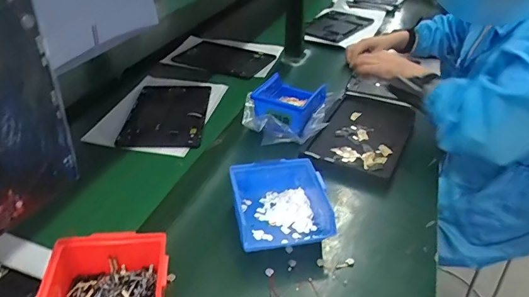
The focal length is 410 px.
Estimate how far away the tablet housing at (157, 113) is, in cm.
82.2
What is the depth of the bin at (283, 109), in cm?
78.1
